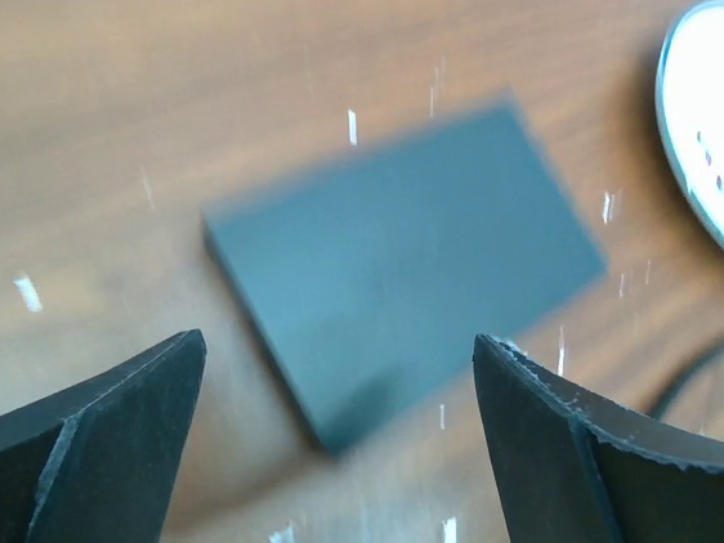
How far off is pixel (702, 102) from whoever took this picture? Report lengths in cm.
Roughly 32.8 centimeters.

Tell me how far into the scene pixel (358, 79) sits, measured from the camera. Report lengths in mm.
Estimated at 251 millimeters.

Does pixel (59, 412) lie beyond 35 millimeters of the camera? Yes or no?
Yes.

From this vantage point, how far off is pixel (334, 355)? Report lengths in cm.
Estimated at 18.8 centimeters.

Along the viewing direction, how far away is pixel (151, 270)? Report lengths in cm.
Around 19.6 centimeters.

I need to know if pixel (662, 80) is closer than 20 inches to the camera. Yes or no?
Yes.

